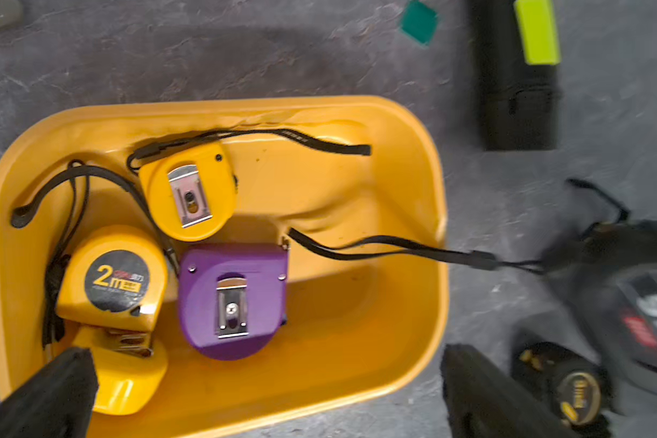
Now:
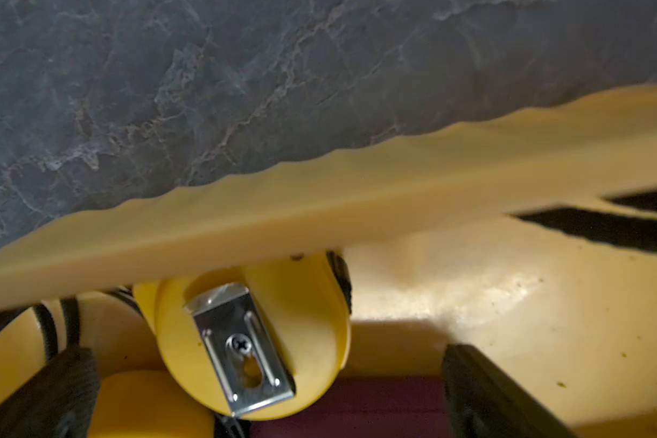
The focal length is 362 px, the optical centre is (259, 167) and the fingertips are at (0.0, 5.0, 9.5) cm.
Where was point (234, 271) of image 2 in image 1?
[192, 162]
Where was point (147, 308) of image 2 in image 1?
[145, 179]
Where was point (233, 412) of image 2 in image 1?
[181, 228]
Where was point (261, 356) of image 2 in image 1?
[199, 200]
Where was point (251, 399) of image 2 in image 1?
[192, 219]
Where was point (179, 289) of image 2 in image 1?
[165, 168]
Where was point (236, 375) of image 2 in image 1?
[186, 208]
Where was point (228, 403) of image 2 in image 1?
[179, 222]
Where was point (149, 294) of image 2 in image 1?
[149, 171]
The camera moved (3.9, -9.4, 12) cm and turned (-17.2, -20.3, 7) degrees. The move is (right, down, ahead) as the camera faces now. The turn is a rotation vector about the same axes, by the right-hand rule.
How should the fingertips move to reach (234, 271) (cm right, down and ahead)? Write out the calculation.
In image 1: (192, 162)
Lens distortion: small
Without the rotation = (192, 162) rotated by (17.2, 20.3, -7) degrees = (315, 49)
Disparity in y = 49 − 271 = -222 px
Pixels from centre = 49 − 167 = -118 px
Depth = (focal length × move down − pixels from centre × move ahead) ÷ disparity = (362 × (-9.4) − (-118) × 12) ÷ (-222) = (-3402.8 − (-1416)) ÷ (-222) = -1986.8 ÷ (-222) = 8.9 cm
Right of the camera ≈ -0.6 cm
Down from the camera ≈ 2.4 cm
Offset = (right, down, depth) − fingertips = (-0.6, 2.4, 8.9) − (0.0, 5.0, 9.5) = (-0.6, -2.6, -0.6) cm
Between the fingers? no
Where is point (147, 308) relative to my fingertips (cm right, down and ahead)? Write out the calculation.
In image 1: (145, 179)
Lens distortion: small
Without the rotation = (145, 179) rotated by (17.2, 20.3, -7) degrees = (272, 75)
Disparity in y = 75 − 308 = -233 px
Pixels from centre = 75 − 167 = -92 px
Depth = (focal length × move down − pixels from centre × move ahead) ÷ disparity = (362 × (-9.4) − (-92) × 12) ÷ (-233) = (-3402.8 − (-1104)) ÷ (-233) = -2298.8 ÷ (-233) = 9.9 cm
Right of the camera ≈ -3.1 cm
Down from the camera ≈ 3.6 cm
Offset = (right, down, depth) − fingertips = (-3.1, 3.6, 9.9) − (0.0, 5.0, 9.5) = (-3.1, -1.4, 0.4) cm
Between the fingers? maybe
